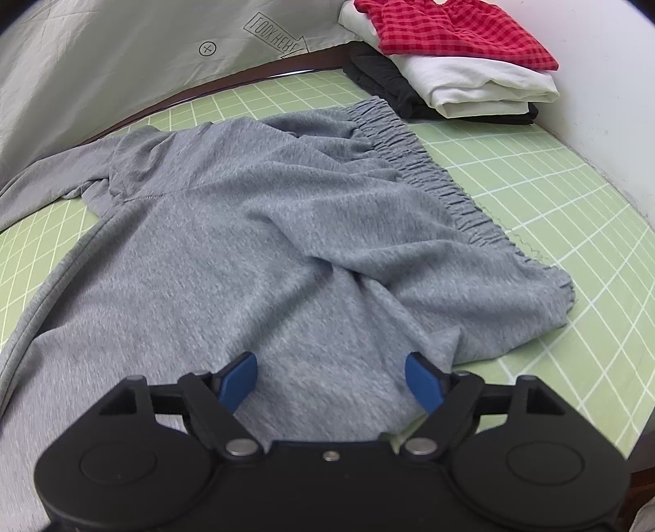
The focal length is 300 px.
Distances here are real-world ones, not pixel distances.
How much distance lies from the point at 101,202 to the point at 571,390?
1.424 ft

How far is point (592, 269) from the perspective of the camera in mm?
199

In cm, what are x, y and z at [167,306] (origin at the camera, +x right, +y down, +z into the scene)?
(-10.8, 1.5, 17.5)

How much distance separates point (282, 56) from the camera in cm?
41.7

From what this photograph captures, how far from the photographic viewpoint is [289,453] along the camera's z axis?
0.053 metres

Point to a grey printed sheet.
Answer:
(102, 53)

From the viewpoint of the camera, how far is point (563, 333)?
0.166 meters

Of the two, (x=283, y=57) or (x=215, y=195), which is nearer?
(x=215, y=195)

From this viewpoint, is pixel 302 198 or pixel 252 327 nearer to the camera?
pixel 252 327

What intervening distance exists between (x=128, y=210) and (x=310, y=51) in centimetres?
43.3

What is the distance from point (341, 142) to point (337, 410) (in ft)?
0.724

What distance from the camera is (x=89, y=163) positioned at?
0.961ft

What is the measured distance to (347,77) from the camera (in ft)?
1.463

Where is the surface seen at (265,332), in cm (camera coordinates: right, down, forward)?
(-3.8, 2.7, 16.5)

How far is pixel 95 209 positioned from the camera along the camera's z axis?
23.7 centimetres

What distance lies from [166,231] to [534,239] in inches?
11.81

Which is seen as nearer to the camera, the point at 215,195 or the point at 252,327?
the point at 252,327

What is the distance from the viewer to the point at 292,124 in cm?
27.0
